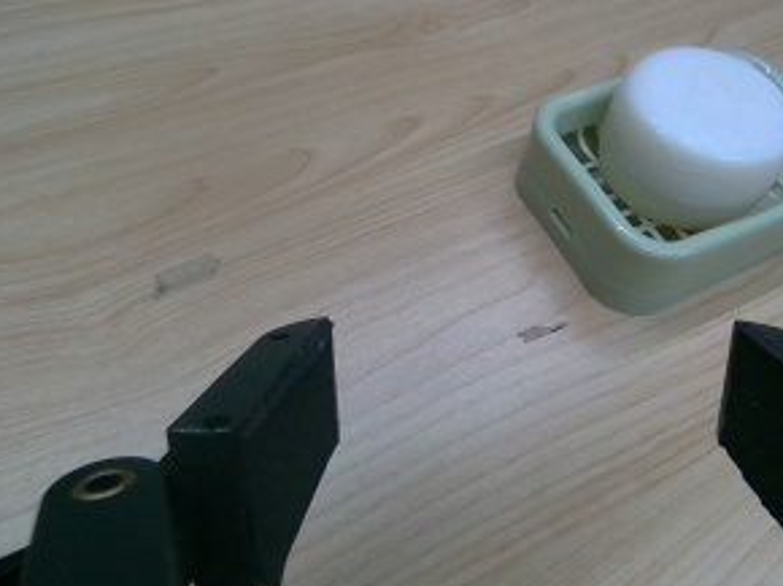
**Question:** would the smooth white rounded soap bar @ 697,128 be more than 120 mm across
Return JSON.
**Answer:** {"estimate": false}

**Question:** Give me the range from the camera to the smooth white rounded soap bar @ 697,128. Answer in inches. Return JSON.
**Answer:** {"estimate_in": 7.7}

